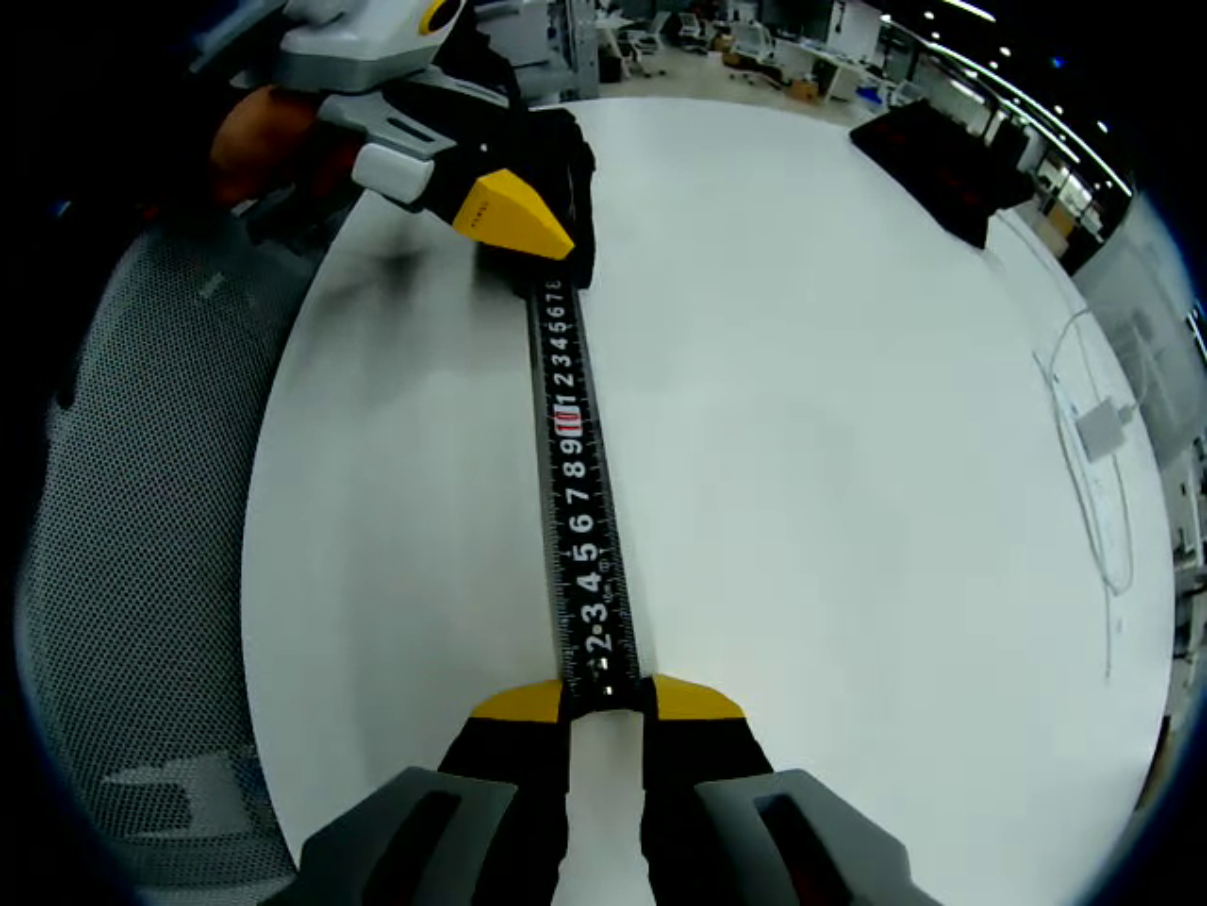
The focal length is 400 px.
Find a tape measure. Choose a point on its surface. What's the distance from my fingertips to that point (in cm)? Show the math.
Where the fingertips would meet: at (620, 662), depth ≈ 12.5 cm
Tape measure: at (589, 593), depth ≈ 11.5 cm
Ahead = object depth − fingertip depth = 11.5 − 12.5 = -1.0 cm
Right of the fingertips ≈ -1.0 cm
Down from the fingertips ≈ -2.8 cm
Straight-line distance = √(ahead² + right² + down²) = √((-1.0)² + (-1.0)² + (-2.8)²) = 3.1 cm
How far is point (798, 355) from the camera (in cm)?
17.2
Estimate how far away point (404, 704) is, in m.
0.124
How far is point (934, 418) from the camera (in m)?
0.160
